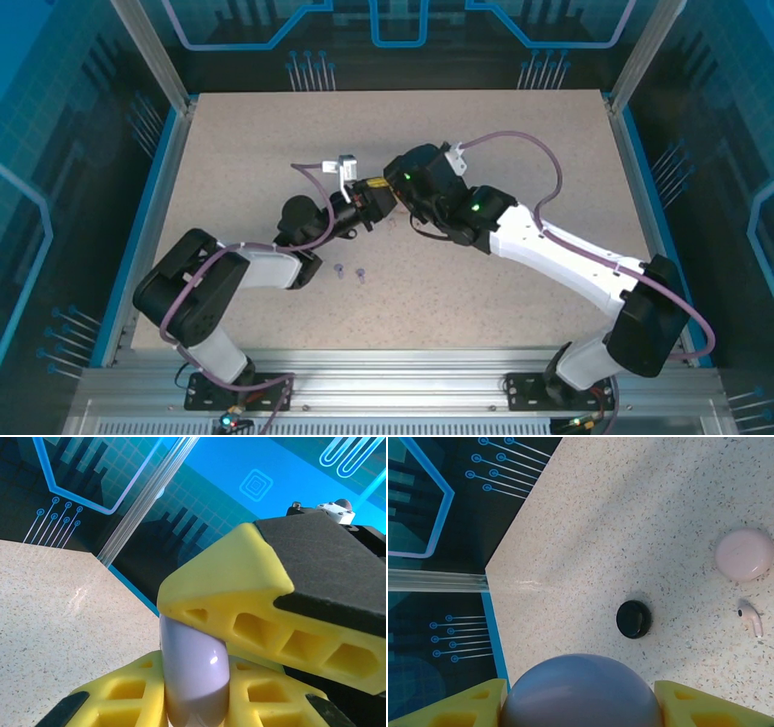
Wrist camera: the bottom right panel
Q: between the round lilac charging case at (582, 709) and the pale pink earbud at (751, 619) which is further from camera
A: The pale pink earbud.
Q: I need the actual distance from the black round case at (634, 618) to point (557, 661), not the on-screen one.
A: Approximately 0.276 m.
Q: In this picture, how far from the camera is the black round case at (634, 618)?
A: Approximately 0.351 m.
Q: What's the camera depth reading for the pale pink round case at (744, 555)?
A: Approximately 0.256 m.
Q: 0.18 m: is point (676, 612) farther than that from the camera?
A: Yep.
